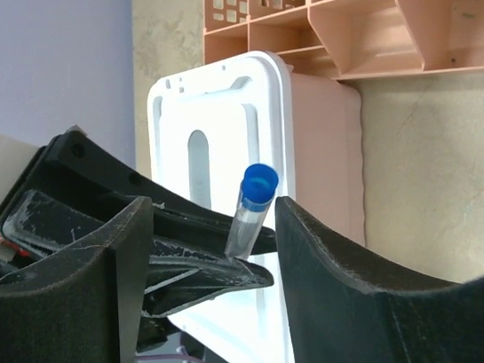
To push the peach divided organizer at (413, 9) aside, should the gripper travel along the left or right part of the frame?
right
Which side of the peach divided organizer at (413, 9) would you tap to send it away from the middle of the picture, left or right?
left
